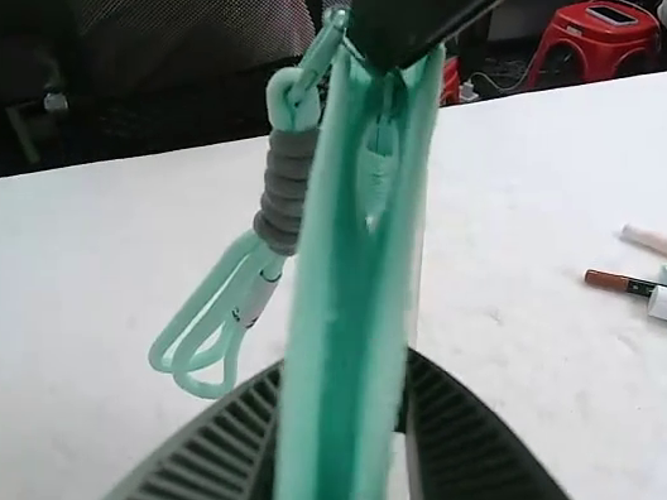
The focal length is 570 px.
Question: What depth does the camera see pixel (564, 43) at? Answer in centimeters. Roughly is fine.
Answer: 179 cm.

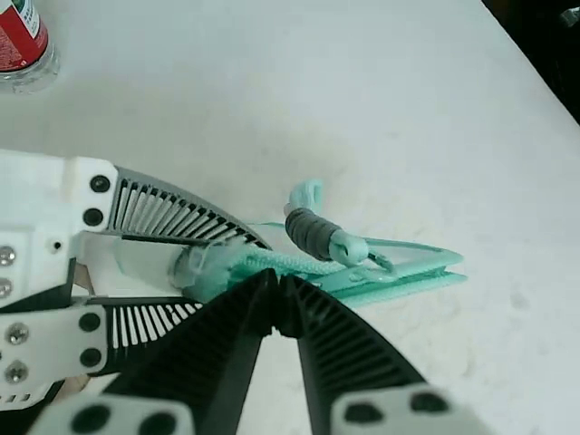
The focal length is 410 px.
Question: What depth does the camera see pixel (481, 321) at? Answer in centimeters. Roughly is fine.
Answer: 35 cm.

